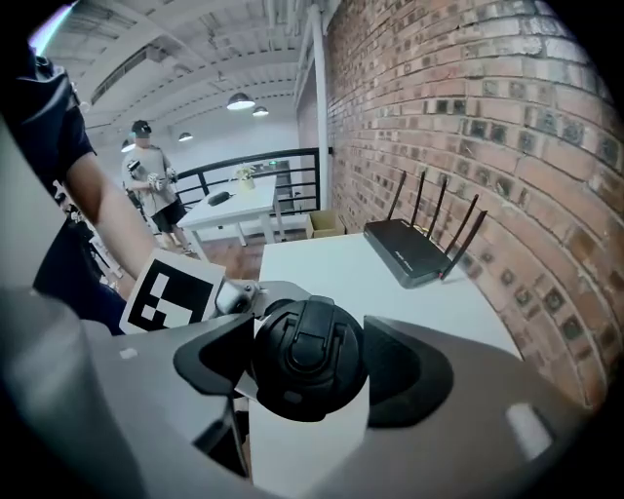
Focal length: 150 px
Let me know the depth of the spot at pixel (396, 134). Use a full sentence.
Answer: In camera coordinates, the spot at pixel (396, 134) has a depth of 50.8cm.
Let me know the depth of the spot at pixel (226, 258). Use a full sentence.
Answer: In camera coordinates, the spot at pixel (226, 258) has a depth of 152.7cm.
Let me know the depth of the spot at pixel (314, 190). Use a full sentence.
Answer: In camera coordinates, the spot at pixel (314, 190) has a depth of 172.8cm.
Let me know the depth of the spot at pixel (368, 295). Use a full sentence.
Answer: In camera coordinates, the spot at pixel (368, 295) has a depth of 31.5cm.
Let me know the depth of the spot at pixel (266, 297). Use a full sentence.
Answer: In camera coordinates, the spot at pixel (266, 297) has a depth of 14.4cm.
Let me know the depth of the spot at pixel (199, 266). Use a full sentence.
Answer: In camera coordinates, the spot at pixel (199, 266) has a depth of 10.2cm.
